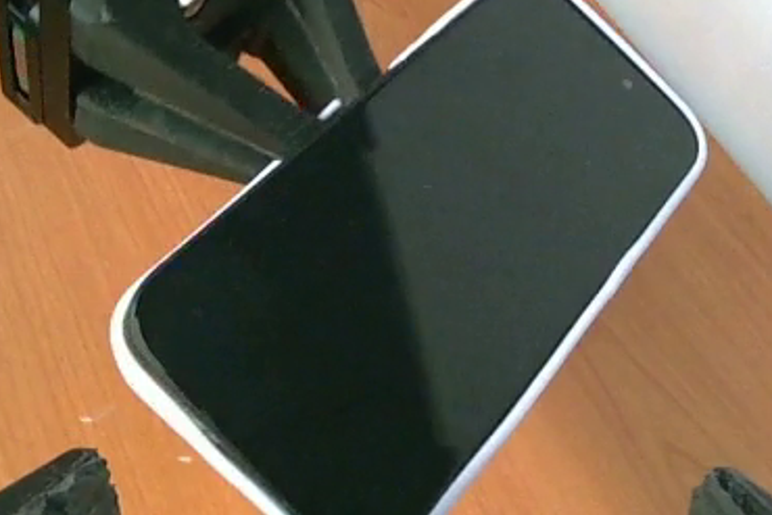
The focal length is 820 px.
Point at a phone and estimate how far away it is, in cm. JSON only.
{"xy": [359, 328], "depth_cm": 16.8}
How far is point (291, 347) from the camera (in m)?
0.16
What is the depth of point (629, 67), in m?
0.22
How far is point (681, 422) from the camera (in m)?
0.48
